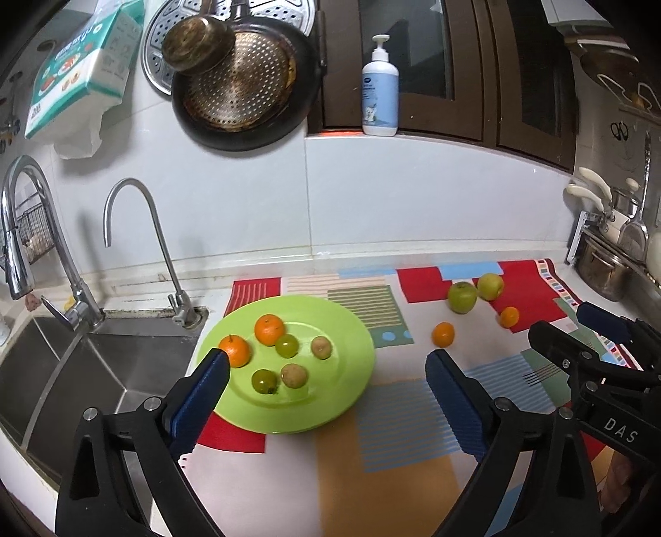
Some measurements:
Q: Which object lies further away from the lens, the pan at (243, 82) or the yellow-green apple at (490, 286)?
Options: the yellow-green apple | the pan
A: the yellow-green apple
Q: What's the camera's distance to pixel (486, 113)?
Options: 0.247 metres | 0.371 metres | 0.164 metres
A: 0.371 metres
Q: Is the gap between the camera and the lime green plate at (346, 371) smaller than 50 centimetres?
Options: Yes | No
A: Yes
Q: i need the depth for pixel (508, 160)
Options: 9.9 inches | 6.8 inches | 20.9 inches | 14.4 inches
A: 14.4 inches
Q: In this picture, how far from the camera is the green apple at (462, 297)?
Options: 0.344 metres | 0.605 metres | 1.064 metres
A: 0.344 metres
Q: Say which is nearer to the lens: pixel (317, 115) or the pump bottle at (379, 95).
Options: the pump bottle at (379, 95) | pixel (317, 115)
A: the pump bottle at (379, 95)
